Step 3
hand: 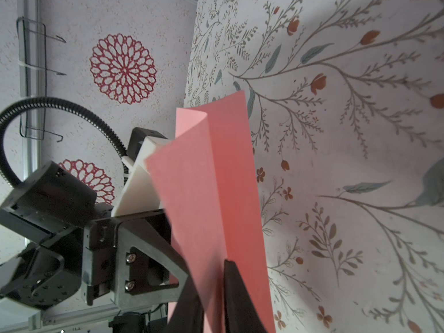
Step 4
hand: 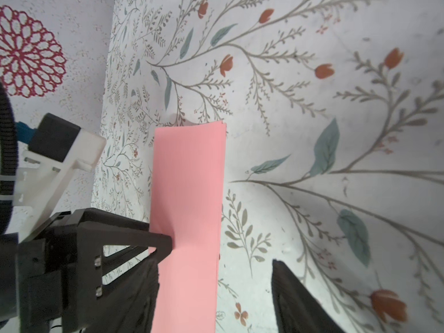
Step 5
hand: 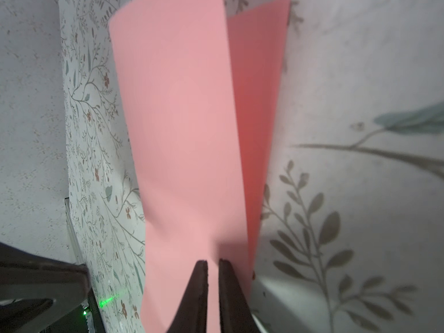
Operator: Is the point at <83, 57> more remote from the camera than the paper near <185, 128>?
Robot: yes
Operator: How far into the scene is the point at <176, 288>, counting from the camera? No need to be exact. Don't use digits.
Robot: fourteen centimetres
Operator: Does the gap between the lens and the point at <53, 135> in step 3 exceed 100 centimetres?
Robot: no
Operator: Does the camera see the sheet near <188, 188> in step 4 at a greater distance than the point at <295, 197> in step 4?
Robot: yes
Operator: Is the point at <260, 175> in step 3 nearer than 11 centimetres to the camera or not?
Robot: no
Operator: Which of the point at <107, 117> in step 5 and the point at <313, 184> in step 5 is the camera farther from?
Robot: the point at <107, 117> in step 5
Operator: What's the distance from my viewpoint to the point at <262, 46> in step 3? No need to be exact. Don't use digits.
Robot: twenty-four centimetres
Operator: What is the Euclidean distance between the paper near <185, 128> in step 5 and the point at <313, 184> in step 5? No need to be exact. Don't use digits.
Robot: six centimetres
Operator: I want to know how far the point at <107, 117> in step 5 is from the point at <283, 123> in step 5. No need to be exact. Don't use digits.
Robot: twenty centimetres
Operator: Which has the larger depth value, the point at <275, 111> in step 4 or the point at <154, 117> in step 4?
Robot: the point at <154, 117> in step 4
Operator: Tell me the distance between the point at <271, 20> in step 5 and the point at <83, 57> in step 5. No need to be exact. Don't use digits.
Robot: twenty-eight centimetres
